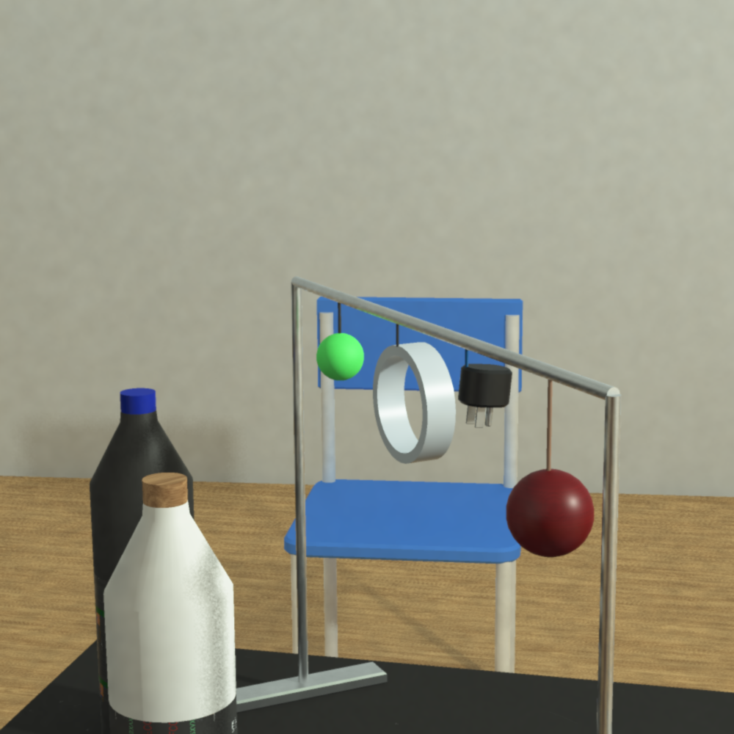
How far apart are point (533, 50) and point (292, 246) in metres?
0.933

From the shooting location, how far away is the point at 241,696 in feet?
4.459

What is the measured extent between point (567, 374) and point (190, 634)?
303 millimetres

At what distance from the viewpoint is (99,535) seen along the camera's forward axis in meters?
1.246

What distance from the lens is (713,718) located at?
1.332 metres

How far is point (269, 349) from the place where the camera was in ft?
15.111

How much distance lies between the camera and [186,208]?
454.6 centimetres

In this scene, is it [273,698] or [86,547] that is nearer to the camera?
[273,698]

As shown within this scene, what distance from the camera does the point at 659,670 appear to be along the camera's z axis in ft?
10.700

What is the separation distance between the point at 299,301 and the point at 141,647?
0.423m

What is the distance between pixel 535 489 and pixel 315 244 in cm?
362.4

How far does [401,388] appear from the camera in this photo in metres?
1.182

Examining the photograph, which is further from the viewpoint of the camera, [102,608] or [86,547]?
[86,547]

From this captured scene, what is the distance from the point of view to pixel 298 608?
1.371 meters

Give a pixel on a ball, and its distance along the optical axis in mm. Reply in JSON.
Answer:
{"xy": [340, 357], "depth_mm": 1216}

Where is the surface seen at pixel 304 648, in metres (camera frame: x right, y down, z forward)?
(-0.058, 0.263, 1.378)

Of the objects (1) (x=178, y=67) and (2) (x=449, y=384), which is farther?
(1) (x=178, y=67)

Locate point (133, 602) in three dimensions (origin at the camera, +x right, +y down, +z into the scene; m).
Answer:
(-0.154, 0.156, 0.974)
